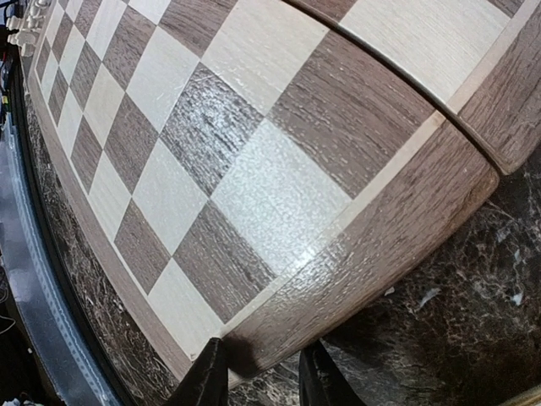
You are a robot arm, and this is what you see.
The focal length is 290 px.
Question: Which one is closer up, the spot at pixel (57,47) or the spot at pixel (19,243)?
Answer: That would be the spot at pixel (57,47).

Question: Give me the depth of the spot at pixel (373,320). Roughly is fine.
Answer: I'd say 4 inches.

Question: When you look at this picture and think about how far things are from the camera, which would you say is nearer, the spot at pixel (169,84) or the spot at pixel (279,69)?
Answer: the spot at pixel (279,69)

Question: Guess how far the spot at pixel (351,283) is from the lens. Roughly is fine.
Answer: About 3 inches from the camera.

